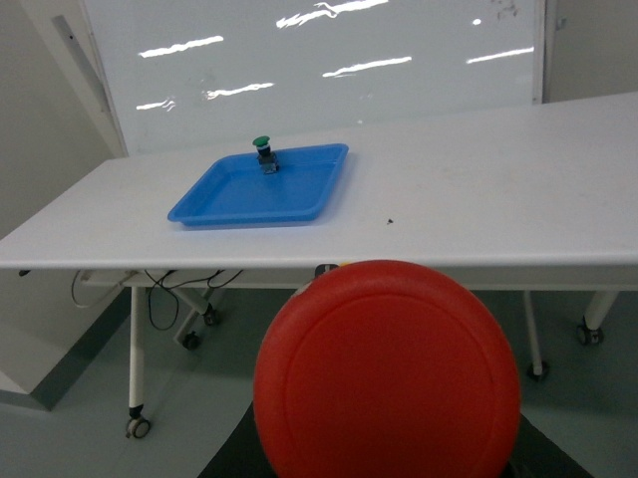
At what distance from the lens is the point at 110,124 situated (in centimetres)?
123.8

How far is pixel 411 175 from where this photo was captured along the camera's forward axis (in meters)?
0.749

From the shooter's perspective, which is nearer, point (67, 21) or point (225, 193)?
point (225, 193)

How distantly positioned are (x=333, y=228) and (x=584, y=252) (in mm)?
361

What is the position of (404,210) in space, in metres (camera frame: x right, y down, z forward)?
(0.127, -0.061, 0.668)

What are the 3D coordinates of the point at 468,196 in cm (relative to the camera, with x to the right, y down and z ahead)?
(23.1, -8.3, 65.9)

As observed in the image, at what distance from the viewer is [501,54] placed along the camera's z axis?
2.811ft

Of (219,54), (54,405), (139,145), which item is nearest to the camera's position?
(219,54)

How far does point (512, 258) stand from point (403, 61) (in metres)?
0.589

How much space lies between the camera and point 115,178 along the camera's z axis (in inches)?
43.37

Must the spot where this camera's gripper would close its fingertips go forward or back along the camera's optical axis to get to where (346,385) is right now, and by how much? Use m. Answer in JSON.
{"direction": "back", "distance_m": 0.034}

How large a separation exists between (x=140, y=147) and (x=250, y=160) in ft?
1.693

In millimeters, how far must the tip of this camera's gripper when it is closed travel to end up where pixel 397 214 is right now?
577

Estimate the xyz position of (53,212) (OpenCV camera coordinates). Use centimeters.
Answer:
(-70.3, -8.8, 102.1)

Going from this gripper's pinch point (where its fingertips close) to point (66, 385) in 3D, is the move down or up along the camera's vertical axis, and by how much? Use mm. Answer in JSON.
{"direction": "down", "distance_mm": 519}

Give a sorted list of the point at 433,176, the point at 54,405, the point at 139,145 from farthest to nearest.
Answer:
the point at 54,405, the point at 139,145, the point at 433,176

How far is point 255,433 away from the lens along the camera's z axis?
64mm

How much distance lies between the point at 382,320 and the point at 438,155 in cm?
77.1

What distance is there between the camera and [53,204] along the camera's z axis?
41.77 inches

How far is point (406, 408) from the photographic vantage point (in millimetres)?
61

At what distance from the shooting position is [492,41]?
0.852 m

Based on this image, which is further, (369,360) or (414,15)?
(414,15)

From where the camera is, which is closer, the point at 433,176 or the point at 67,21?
the point at 433,176

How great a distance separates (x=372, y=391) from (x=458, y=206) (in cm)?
61.9

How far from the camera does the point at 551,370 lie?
1.161 metres

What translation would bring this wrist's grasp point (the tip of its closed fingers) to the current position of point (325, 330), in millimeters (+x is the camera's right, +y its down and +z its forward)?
(-9, -10, -40)
